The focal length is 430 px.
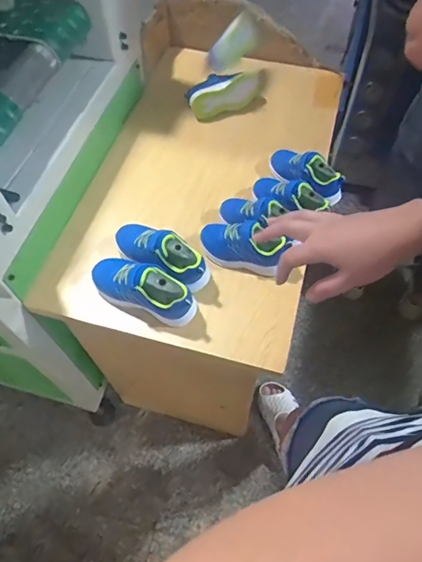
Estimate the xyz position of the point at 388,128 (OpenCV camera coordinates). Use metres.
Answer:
(0.596, -0.514, 1.434)

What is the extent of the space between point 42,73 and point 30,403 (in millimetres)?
1007

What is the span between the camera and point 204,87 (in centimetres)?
97.1

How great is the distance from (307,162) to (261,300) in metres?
0.286

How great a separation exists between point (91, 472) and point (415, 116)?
1.253m

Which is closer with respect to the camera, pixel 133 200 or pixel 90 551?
pixel 133 200

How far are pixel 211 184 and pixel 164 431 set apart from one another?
81.6 cm

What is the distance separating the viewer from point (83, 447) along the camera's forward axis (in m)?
1.335

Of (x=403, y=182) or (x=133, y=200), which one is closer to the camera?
(x=133, y=200)

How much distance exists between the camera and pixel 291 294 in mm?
742

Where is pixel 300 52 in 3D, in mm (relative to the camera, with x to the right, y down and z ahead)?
(220, -564, 1048)

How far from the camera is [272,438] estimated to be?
1.300 m

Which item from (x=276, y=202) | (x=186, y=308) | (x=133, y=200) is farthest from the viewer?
(x=133, y=200)

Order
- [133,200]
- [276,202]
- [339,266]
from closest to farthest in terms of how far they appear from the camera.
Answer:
1. [339,266]
2. [276,202]
3. [133,200]

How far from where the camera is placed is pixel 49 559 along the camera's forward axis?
46.28 inches

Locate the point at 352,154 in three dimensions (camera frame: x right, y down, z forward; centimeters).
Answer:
(52.2, -46.8, 158.3)

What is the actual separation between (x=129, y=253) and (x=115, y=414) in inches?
30.54

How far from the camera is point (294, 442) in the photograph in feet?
2.305

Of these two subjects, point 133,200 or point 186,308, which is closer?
point 186,308

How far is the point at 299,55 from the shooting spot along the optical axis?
104.2 cm

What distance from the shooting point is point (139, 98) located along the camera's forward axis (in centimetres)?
102.3

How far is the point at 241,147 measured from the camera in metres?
0.977

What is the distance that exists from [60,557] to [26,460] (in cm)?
28.4
